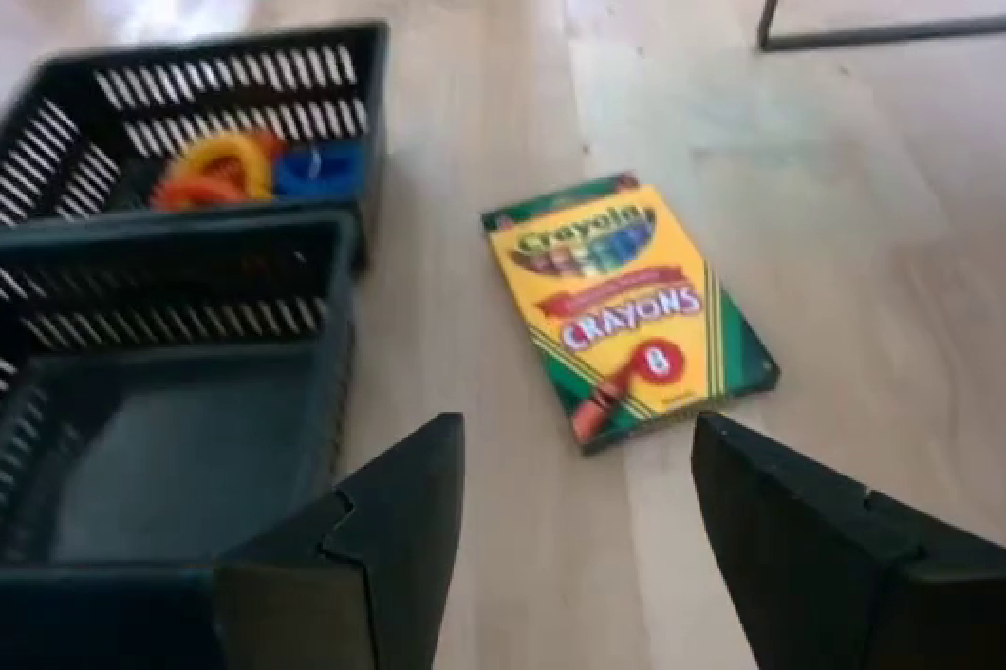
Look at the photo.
### The crayon box at pixel 652,350 less wide than 4cm? Return a boolean.
False

